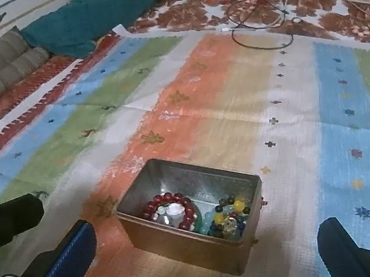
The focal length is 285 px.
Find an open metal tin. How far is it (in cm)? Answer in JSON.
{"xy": [186, 251], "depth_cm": 28.2}
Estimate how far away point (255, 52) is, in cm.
69.4
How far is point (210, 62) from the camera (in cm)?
66.8
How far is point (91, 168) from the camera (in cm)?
42.3
